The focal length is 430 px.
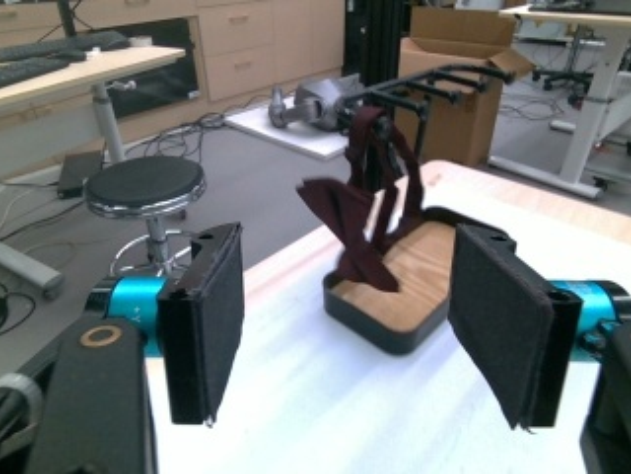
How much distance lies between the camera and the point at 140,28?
230.3cm

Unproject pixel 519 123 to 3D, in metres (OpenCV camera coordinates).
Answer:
(1.239, -0.689, 2.621)

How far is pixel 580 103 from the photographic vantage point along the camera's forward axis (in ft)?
9.29

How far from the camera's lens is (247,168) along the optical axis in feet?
7.07

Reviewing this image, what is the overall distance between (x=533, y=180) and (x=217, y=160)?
5.094ft

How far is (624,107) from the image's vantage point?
186.3 cm

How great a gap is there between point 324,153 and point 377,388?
1959mm

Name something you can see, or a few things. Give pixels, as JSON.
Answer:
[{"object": "dark maroon strap", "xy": [369, 208]}]

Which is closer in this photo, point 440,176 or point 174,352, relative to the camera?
point 174,352

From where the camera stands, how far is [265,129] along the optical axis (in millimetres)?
2522

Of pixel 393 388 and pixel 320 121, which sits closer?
pixel 393 388

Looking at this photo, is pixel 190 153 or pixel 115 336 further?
pixel 190 153

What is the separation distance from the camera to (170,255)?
4.392 feet

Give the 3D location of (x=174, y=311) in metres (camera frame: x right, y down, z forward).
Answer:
(-0.023, 0.012, 0.070)

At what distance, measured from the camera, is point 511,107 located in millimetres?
2853

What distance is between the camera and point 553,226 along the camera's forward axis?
52.0cm

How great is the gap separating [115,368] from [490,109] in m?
2.21

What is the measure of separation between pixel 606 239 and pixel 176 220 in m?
1.56
